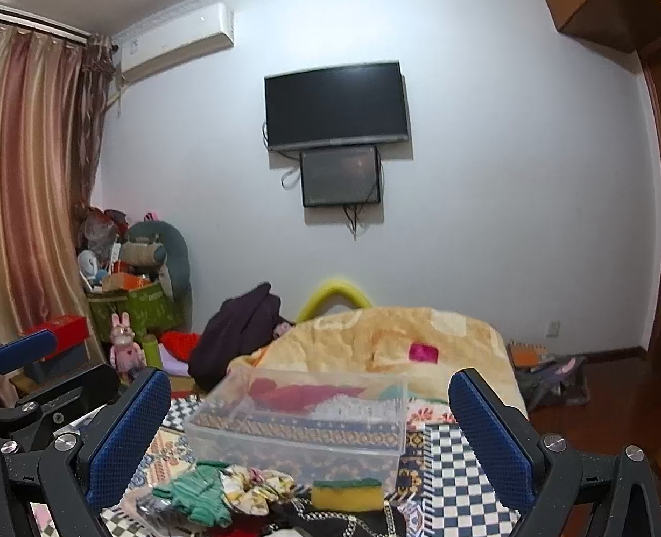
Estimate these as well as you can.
What is the distance between the camera and the surface at (236, 127) (feet)? Reply in plain English. The camera depth at the surface at (236, 127) is 5.7 feet.
The surface at (471, 228) from the surface at (236, 127), distance (feet)? Reply in plain English. Measured point to point, the surface at (471, 228) and the surface at (236, 127) are 4.6 feet apart.
From the surface at (371, 176), how far is the surface at (550, 214) (feet)? Reply in plain English. The surface at (371, 176) and the surface at (550, 214) sit about 3.3 feet from each other.
how far between the surface at (232, 107) and the surface at (309, 57)
Report lengths in feet. Reply in plain English. The Euclidean distance from the surface at (232, 107) to the surface at (309, 57) measures 1.7 feet.
Estimate the distance from the camera to the surface at (232, 107). Report lengths in feet. Reply in plain English. The surface at (232, 107) has a depth from the camera of 5.6 feet.
Estimate how far from the lens the surface at (471, 228) is. Report lengths in feet. Reply in plain English. The surface at (471, 228) appears at a camera distance of 5.3 feet.
please estimate depth for the surface at (371, 176)
Report lengths in feet. Reply in plain English. Judging by eye, the surface at (371, 176) is 5.2 feet from the camera.
